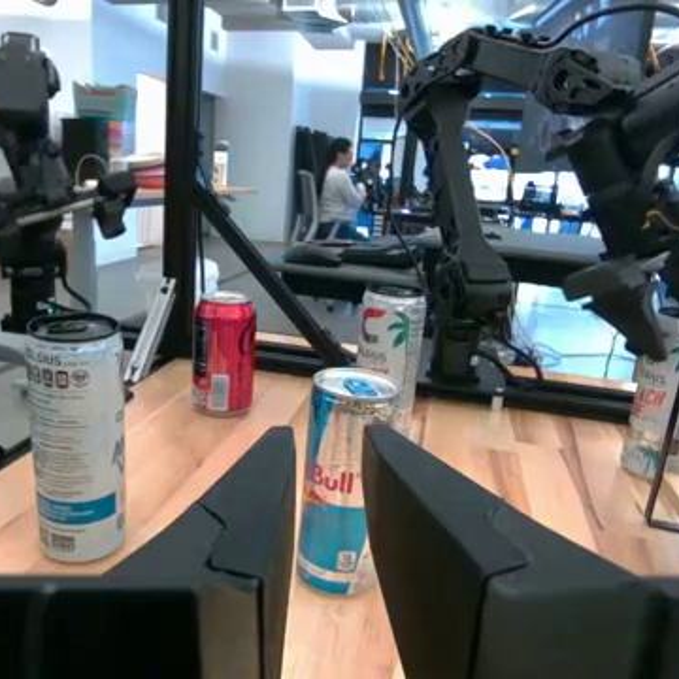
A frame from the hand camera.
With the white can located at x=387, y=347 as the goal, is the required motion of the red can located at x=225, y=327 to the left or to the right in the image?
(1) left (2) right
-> (2)
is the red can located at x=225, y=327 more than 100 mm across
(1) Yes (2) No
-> (2)
